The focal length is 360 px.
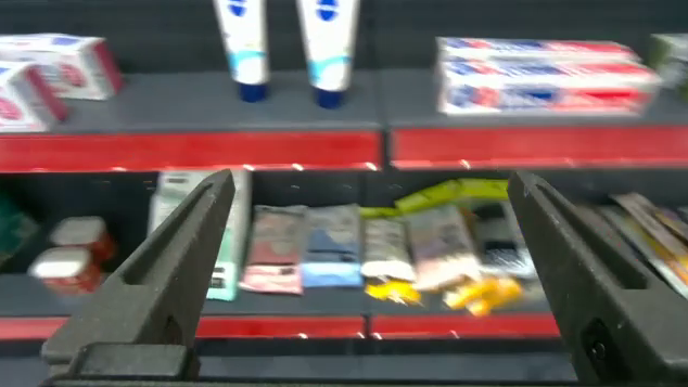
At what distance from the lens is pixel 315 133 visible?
38.4 cm

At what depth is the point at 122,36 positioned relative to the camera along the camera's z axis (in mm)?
600

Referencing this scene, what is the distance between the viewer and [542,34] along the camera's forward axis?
62.1 centimetres

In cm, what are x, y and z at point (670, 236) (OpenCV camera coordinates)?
(70.6, 9.4, 79.9)

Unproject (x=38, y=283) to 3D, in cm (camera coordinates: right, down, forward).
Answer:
(-62.3, 18.4, 74.2)

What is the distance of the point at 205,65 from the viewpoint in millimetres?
515

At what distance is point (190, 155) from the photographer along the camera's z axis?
1.286 feet

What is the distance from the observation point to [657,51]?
1.497 ft

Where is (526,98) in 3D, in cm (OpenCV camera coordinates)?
(19.5, -10.2, 38.9)

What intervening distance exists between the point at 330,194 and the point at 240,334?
352mm

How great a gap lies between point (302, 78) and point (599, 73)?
0.336m

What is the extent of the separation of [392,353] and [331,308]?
422mm

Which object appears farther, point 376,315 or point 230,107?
point 376,315

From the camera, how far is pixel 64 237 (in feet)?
2.404

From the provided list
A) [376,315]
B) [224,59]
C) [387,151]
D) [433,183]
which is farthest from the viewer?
[433,183]

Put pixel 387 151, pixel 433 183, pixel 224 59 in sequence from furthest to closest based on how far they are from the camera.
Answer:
pixel 433 183
pixel 224 59
pixel 387 151

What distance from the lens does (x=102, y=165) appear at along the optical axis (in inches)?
15.73

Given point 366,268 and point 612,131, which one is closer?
point 612,131

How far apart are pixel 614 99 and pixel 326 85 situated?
313mm

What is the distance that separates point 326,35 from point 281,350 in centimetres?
89.6

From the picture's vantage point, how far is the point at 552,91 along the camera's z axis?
1.265 ft

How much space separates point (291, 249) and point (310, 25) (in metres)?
0.481

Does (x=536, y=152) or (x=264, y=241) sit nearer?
(x=536, y=152)
